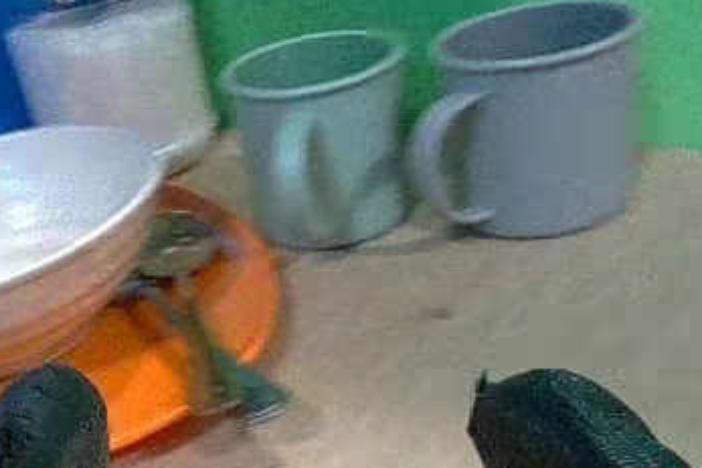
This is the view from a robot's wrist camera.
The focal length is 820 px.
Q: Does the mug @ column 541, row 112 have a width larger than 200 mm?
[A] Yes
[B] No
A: B
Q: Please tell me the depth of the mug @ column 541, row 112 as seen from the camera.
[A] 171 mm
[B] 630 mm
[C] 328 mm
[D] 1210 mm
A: C
